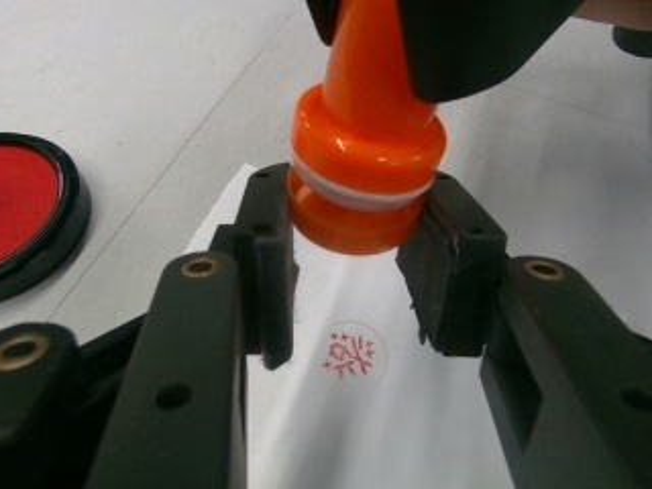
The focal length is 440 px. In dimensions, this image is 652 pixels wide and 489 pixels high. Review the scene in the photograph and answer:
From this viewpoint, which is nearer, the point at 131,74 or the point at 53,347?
the point at 53,347

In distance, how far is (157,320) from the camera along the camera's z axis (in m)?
0.064

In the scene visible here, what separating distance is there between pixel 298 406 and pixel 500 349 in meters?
0.074

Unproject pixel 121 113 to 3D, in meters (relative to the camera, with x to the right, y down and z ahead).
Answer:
(-0.092, -0.059, 0.195)

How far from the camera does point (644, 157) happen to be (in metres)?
0.195

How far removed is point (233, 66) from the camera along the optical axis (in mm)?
214

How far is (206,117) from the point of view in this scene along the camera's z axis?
19.6 cm

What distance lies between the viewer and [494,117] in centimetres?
20.4

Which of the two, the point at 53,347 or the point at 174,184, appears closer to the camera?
the point at 53,347

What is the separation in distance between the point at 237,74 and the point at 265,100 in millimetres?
23

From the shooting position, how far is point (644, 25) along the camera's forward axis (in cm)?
12.9

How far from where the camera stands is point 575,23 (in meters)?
0.245

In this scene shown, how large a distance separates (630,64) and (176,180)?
23.3cm

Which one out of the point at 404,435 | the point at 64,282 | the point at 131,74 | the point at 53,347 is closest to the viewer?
the point at 53,347

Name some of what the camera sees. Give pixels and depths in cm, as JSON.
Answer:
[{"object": "stamp", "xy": [365, 153], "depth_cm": 7.0}]

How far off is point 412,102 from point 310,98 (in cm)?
1.9

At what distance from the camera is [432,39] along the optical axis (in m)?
0.052

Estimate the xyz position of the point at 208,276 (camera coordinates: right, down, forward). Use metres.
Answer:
(-0.019, 0.005, 0.073)
